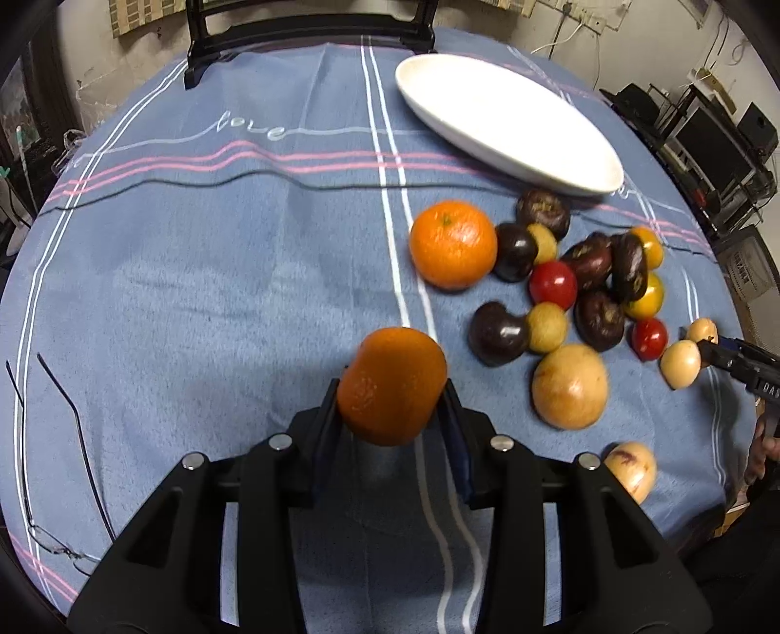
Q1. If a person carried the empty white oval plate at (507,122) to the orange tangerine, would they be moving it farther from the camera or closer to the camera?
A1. Closer.

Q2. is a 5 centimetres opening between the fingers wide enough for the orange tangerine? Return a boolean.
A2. True

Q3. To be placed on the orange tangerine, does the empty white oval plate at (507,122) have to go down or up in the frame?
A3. Down.

